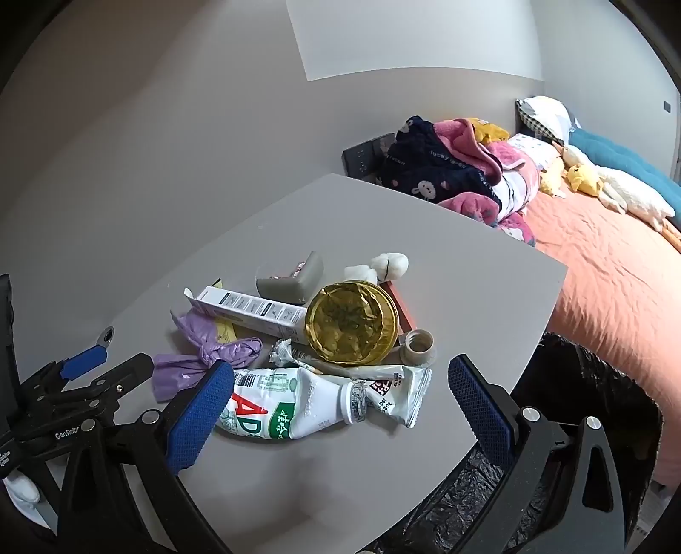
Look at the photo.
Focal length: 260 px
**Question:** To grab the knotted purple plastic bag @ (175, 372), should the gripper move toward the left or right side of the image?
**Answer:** left

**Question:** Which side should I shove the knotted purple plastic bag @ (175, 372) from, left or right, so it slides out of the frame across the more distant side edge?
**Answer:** left

